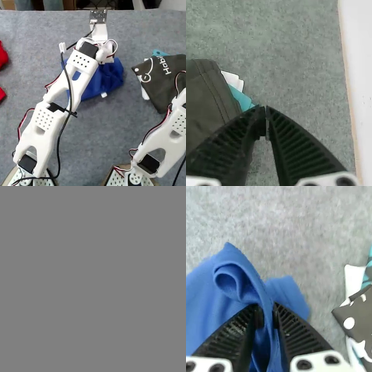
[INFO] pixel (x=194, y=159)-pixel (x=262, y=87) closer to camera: Pixel (x=194, y=159).
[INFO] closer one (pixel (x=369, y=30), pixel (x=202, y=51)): Pixel (x=202, y=51).
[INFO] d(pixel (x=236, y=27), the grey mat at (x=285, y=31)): 9.4 centimeters.
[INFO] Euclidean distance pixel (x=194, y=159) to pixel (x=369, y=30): 43.0 centimeters.
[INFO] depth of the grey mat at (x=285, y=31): 40.1 centimeters.
